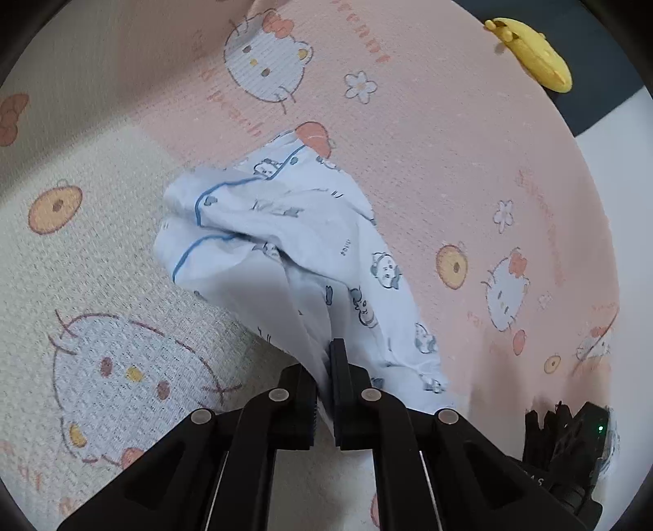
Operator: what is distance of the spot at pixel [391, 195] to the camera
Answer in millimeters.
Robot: 329 millimeters
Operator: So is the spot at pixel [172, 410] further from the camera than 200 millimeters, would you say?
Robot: no
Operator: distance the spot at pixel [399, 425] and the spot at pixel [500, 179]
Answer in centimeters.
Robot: 44.1 centimeters
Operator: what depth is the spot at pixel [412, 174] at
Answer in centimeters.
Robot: 33.2 centimeters
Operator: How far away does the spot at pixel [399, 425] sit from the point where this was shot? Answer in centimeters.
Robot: 6.5 centimeters
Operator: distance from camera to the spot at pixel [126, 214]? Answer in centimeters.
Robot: 15.2 centimeters
